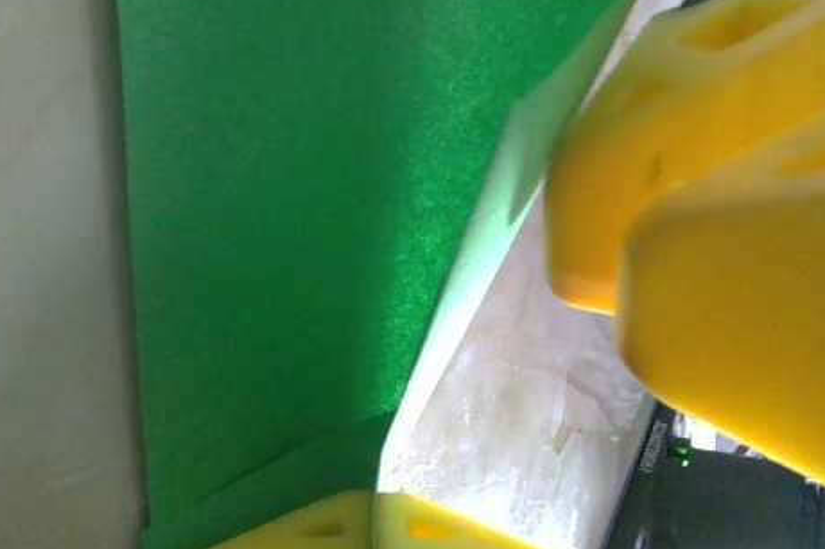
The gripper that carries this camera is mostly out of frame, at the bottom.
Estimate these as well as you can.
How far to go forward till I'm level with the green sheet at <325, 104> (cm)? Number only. 1.7
